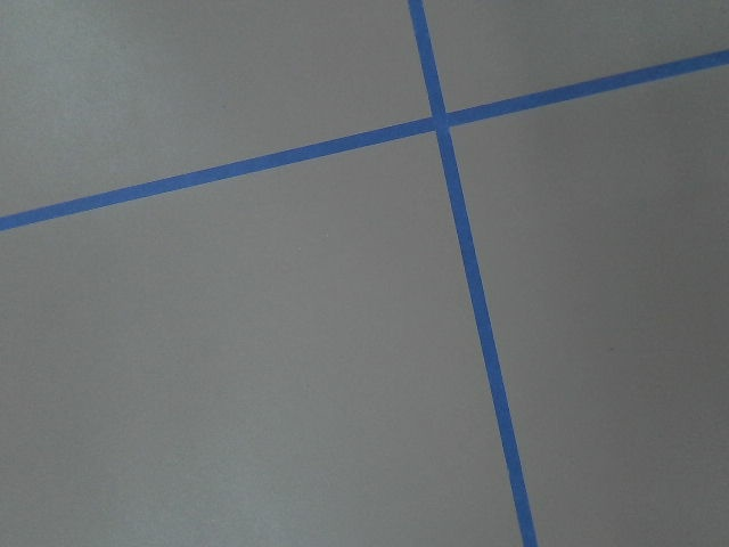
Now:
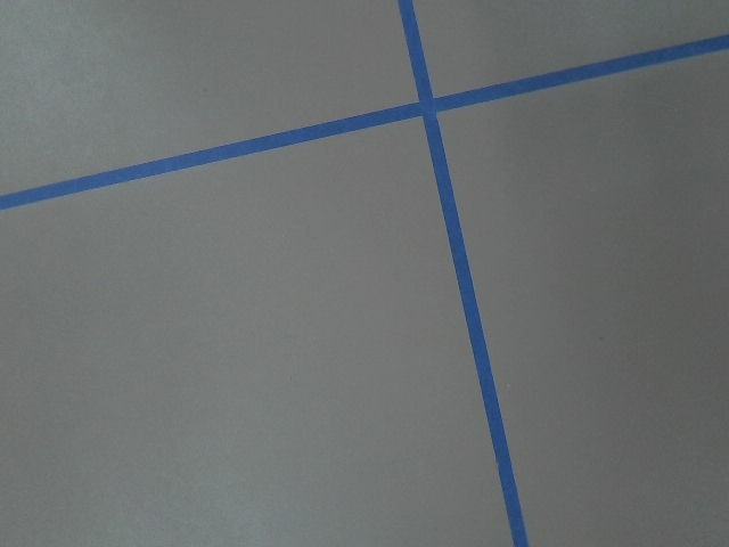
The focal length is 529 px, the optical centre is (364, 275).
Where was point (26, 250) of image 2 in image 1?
[56, 261]
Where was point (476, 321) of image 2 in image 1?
[488, 332]
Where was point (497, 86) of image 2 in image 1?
[509, 100]
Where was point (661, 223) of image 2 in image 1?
[672, 235]
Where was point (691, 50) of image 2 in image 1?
[704, 63]
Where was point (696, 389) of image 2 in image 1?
[706, 399]
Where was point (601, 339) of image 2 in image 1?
[612, 349]
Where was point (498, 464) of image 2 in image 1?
[509, 470]
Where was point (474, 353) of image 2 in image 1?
[485, 363]
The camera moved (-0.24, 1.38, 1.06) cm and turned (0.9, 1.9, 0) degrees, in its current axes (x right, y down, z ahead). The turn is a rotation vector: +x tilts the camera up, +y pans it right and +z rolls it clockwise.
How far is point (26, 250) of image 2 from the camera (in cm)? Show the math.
Match in image 1: (56, 261)
Lens distortion: small
Corrected for the turn = (56, 261) rotated by (-0.9, -1.9, 0) degrees = (32, 269)
Shift in y = 269 - 250 = 19 px
Pixels from centre = 269 - 275 = -6 px
Depth = (focal length · move down - pixels from centre · move ahead) / shift = (529 · 1.38 - (-6) · 1.06) / 19 = (730.02 - (-6.36)) / 19 = 736.38 / 19 = 38.8 cm
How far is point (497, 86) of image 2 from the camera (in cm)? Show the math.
Match in image 1: (509, 100)
Lens distortion: small
Corrected for the turn = (509, 100) rotated by (-0.9, -1.9, 0) degrees = (490, 111)
Shift in y = 111 - 86 = 25 px
Pixels from centre = 111 - 275 = -164 px
Depth = (focal length · move down - pixels from centre · move ahead) / shift = (529 · 1.38 - (-164) · 1.06) / 25 = (730.02 - (-173.84)) / 25 = 903.86 / 25 = 36.2 cm
